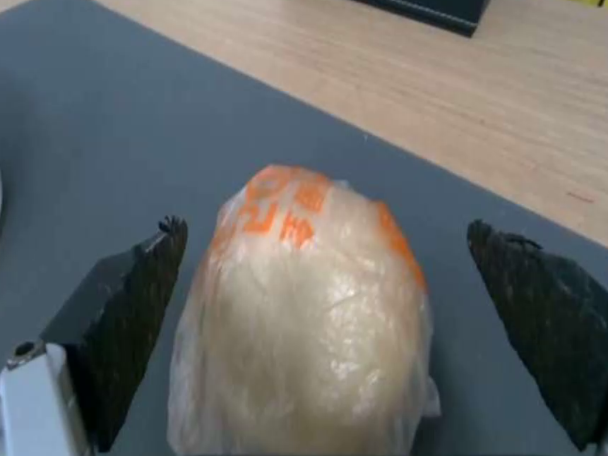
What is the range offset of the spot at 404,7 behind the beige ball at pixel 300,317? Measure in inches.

Around 8.2 inches.

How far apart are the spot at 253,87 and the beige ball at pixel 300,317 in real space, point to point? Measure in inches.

Around 7.2 inches.

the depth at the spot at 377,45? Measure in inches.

Around 11.3 inches.

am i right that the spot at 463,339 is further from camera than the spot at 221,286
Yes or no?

Yes.

